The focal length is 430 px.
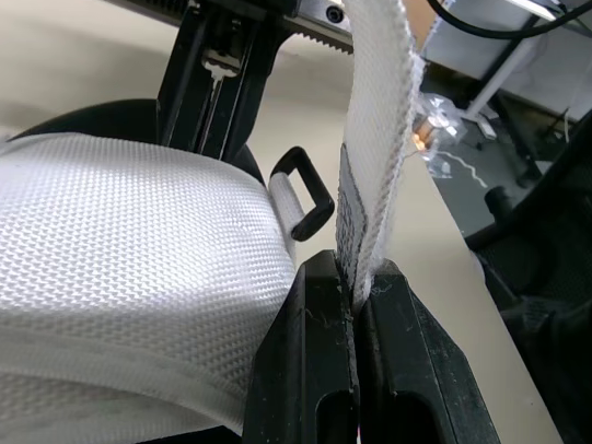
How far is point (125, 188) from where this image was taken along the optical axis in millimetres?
95

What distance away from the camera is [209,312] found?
7.7cm

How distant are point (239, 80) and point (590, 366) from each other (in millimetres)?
253

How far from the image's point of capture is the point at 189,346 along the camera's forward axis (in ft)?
0.233

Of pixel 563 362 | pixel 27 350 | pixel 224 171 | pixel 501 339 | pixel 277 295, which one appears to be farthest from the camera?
pixel 563 362

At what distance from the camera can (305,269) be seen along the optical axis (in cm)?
8.3

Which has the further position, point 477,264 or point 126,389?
point 477,264

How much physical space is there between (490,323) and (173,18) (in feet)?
0.626

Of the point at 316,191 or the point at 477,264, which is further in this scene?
the point at 477,264

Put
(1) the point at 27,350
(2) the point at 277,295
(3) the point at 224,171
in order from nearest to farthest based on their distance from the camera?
(1) the point at 27,350 < (2) the point at 277,295 < (3) the point at 224,171

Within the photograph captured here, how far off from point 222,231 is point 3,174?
4.6 cm

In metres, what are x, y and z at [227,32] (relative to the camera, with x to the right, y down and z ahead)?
(-0.022, -0.059, 0.135)

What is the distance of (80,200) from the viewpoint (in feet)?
0.288

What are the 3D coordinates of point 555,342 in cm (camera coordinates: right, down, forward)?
(16.6, 7.7, 26.9)

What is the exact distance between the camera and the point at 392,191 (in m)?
0.063

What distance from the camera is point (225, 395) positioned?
0.070 m

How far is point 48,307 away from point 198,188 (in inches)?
1.89

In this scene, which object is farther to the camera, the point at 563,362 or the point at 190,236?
the point at 563,362

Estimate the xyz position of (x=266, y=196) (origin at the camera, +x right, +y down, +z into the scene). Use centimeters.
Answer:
(-0.9, -0.8, 12.9)

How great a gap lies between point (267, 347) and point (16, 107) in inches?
6.53

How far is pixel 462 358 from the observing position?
6.3cm

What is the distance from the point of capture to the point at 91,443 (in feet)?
0.215
